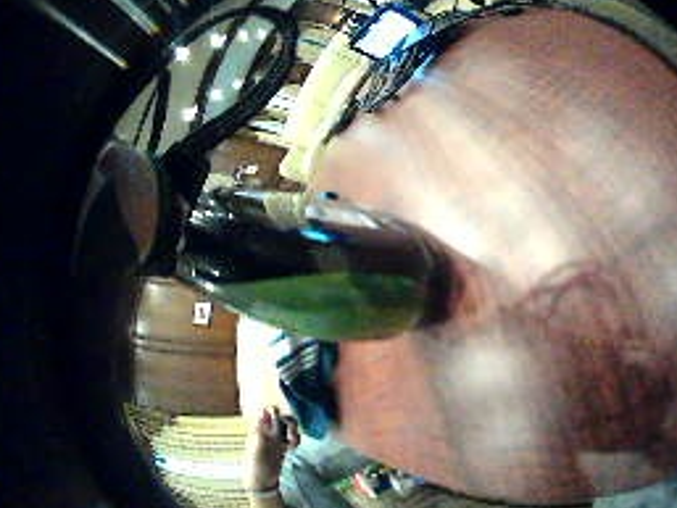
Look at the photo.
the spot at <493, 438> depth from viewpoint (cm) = 4.2
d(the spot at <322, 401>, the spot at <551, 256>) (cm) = 25.3
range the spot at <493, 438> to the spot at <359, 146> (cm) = 35.9
